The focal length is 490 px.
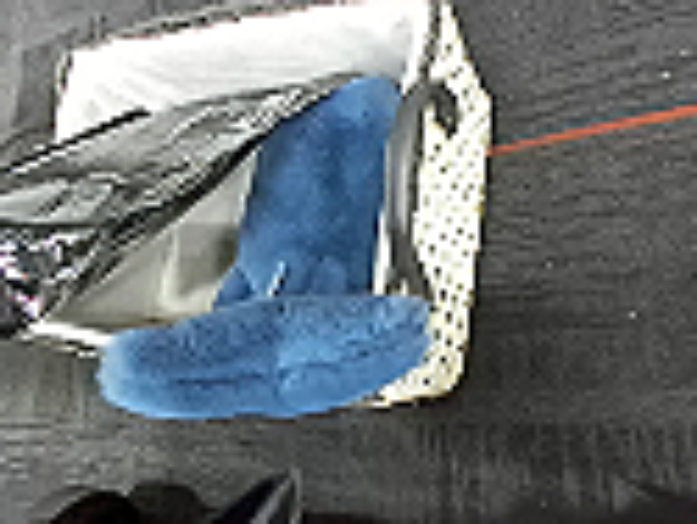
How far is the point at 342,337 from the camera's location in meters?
0.196

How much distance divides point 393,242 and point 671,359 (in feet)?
0.831

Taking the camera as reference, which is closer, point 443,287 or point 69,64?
point 443,287

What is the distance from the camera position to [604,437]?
369 millimetres

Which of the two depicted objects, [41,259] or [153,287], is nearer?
[41,259]

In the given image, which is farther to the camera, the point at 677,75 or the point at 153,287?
the point at 153,287

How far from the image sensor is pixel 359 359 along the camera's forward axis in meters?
0.193

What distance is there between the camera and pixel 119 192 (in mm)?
325

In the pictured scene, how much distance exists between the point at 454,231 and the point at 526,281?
0.086 meters

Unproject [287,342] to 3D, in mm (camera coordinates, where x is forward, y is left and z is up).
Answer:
(207, 26, -34)

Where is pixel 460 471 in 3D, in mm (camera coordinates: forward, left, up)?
(414, -97, -181)

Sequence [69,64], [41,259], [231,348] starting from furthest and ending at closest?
[69,64]
[41,259]
[231,348]

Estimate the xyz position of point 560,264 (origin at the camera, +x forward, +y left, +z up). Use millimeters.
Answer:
(408, -182, -2)

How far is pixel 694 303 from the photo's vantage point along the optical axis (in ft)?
1.174

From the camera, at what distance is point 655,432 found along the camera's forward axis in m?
0.354

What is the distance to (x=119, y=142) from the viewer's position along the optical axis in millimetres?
406

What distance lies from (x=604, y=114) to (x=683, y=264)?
0.475 feet

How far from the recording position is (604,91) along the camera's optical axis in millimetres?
418

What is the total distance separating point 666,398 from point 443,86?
28.4cm

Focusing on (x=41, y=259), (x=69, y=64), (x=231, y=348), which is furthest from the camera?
(x=69, y=64)

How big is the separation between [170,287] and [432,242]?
362 millimetres

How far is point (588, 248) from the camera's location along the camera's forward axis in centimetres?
40.1

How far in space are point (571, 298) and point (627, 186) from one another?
0.104 m
